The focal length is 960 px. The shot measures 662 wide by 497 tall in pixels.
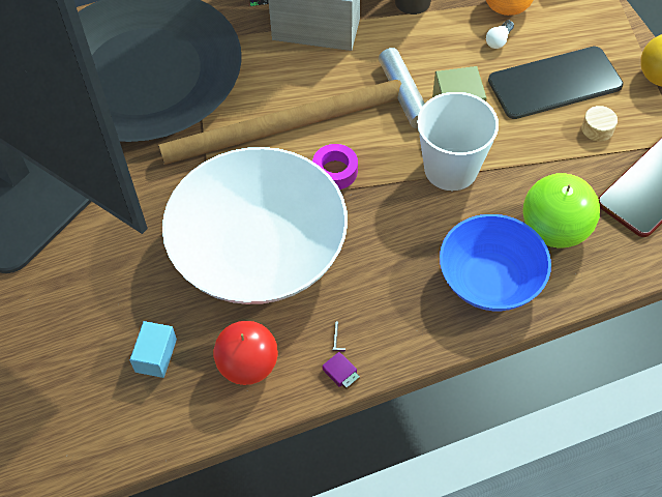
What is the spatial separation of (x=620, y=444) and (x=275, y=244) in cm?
65.1

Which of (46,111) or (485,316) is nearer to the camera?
(46,111)

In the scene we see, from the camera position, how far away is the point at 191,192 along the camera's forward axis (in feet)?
3.507

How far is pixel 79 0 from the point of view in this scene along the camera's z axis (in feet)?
7.480

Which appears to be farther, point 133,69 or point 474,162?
point 133,69

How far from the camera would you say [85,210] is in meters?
1.104

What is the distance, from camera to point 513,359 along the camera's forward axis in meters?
1.769

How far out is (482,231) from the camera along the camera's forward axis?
41.56 inches

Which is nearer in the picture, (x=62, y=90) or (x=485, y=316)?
(x=62, y=90)

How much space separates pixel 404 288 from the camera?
1.044 m

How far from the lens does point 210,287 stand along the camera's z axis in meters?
1.018

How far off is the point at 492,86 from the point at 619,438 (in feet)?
2.600

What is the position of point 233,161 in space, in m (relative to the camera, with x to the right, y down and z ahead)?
(-0.110, -0.098, 1.083)

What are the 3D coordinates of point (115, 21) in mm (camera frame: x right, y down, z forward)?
(-280, -294, 1247)

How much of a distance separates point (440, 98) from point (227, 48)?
11.77 inches

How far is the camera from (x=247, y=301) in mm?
975

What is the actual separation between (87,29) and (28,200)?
266 mm
